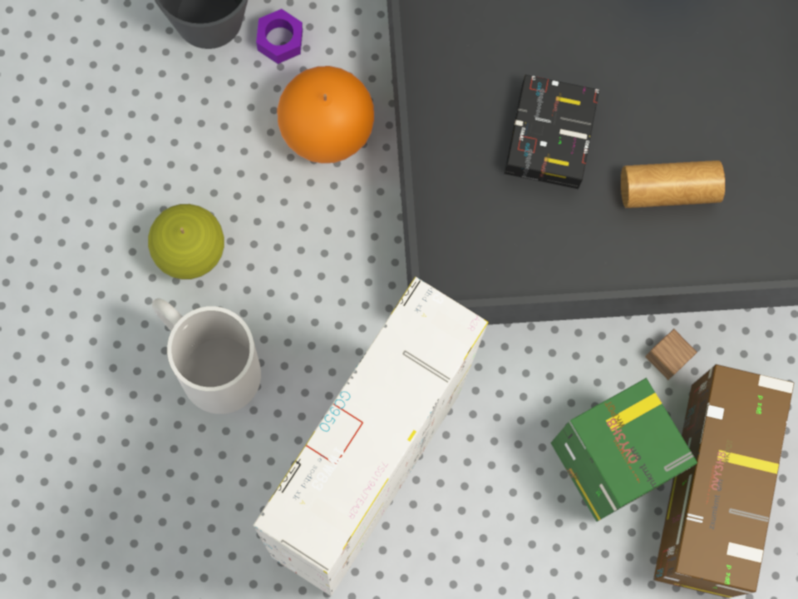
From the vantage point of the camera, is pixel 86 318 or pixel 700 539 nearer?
pixel 700 539

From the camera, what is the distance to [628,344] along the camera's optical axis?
1.42 metres

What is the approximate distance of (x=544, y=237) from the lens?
4.696ft

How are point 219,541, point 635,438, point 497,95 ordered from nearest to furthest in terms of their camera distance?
1. point 635,438
2. point 219,541
3. point 497,95

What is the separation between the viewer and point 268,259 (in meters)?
1.42

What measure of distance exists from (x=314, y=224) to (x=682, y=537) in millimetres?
412

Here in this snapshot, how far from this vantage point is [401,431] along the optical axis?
1094mm

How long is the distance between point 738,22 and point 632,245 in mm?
231

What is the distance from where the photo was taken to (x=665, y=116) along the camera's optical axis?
4.789 feet

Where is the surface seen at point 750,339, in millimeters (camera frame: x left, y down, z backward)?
(-301, 35, -1420)

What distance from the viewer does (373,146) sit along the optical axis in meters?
1.45

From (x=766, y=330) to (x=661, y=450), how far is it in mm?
210

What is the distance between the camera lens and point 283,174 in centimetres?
144.0

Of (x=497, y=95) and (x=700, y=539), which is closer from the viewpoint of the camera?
(x=700, y=539)

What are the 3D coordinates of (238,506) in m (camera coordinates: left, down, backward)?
(0.134, 0.171, -1.374)

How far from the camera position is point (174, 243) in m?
1.36

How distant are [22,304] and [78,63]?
22.0 cm
